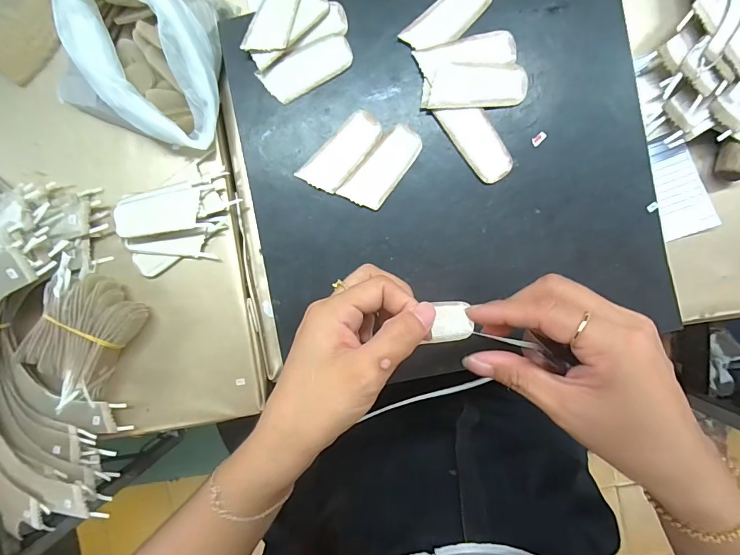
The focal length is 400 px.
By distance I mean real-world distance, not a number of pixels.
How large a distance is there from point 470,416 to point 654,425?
216 mm

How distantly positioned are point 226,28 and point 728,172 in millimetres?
401

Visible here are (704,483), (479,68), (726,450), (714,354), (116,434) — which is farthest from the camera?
(726,450)

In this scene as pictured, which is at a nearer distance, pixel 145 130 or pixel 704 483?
pixel 704 483

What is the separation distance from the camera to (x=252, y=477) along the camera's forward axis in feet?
0.690

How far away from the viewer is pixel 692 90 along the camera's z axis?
0.934 ft

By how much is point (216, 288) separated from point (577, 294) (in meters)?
0.267

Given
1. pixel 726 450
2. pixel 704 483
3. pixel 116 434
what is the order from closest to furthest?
pixel 704 483 < pixel 116 434 < pixel 726 450

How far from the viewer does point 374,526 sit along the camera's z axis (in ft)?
1.029

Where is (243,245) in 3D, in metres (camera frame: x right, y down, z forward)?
(-0.108, -0.028, 0.338)

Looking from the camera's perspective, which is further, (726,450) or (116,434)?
(726,450)

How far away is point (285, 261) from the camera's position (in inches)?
12.29

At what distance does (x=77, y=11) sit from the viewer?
0.280 meters

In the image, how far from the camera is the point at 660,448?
19.0 centimetres

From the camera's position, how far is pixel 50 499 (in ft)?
1.002

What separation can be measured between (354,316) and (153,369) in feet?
0.717

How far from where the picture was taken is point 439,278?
0.308 m

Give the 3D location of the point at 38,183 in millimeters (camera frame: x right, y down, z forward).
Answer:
(-276, -78, 330)

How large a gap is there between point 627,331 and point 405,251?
0.160 meters

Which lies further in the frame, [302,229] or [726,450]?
[726,450]

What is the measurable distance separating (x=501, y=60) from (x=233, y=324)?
0.293 metres

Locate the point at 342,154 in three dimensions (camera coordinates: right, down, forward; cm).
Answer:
(-2.1, -9.5, 30.6)

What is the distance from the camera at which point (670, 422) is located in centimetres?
19.0
